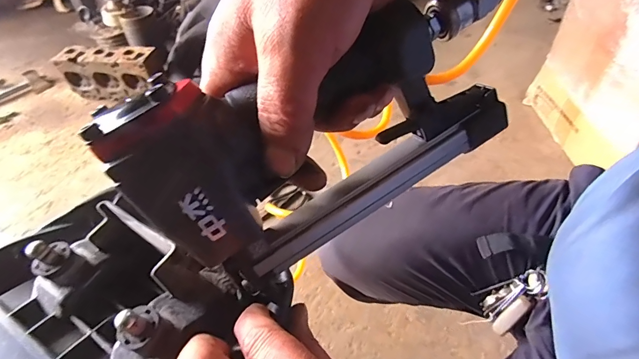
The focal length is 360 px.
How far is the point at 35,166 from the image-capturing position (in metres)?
1.132

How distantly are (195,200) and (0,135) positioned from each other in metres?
1.513

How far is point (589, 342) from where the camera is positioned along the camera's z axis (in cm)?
29.3

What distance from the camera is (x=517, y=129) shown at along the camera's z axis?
3.643 ft

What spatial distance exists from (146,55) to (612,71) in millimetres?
1366

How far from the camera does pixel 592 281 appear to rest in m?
0.295

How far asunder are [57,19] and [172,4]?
32.62 inches

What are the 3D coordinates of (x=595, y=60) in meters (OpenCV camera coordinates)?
(0.664, -0.286, 0.870)

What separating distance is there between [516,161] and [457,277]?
68.6 centimetres

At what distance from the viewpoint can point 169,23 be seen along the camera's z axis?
1716 mm

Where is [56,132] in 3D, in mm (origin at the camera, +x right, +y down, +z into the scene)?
(-915, -165, 1261)

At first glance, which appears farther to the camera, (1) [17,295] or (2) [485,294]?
(2) [485,294]

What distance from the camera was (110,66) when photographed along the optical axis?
125.5 centimetres

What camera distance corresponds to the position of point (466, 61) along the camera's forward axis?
0.883 feet

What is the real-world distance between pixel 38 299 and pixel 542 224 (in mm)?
508

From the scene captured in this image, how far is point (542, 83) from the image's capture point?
1.111m

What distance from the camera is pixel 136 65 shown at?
1.267m

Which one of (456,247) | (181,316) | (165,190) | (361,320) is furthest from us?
(361,320)

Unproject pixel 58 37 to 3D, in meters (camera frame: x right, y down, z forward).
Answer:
(-1.254, -0.686, 1.732)

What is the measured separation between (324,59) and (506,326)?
1.483 ft

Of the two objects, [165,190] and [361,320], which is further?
[361,320]

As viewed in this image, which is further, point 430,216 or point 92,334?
point 430,216

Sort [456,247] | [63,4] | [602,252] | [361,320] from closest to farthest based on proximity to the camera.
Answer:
[602,252], [456,247], [361,320], [63,4]
